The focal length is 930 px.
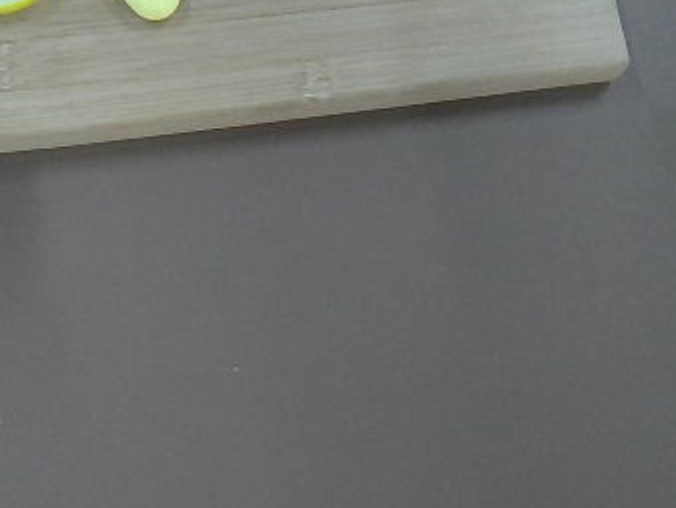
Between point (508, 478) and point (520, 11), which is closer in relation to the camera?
point (508, 478)

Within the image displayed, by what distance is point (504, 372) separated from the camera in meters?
0.40

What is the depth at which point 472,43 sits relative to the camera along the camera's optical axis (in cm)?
42.4

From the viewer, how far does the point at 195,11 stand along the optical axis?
403 millimetres

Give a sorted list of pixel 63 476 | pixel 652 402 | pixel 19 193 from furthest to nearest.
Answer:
pixel 652 402
pixel 19 193
pixel 63 476

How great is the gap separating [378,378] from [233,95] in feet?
0.44

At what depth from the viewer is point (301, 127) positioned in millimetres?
416

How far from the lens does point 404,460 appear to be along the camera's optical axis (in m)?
0.39

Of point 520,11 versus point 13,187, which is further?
point 520,11

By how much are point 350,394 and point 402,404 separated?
0.074 ft

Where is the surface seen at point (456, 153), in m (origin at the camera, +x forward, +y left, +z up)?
(0.426, -0.052, 0.044)

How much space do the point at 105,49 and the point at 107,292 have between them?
0.331ft

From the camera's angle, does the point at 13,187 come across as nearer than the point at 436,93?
Yes

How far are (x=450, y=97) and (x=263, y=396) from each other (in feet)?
0.51

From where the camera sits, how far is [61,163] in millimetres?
392

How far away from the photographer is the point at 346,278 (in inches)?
15.83

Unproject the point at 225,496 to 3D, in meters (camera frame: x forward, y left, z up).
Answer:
(0.369, 0.045, -0.098)

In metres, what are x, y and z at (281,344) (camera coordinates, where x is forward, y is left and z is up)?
(0.390, 0.023, -0.038)

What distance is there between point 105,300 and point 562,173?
0.21 meters

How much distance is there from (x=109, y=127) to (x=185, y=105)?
0.108 ft

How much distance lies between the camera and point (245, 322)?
1.277 ft

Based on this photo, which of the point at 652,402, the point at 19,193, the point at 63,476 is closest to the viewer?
the point at 63,476

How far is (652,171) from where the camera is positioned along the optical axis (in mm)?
441
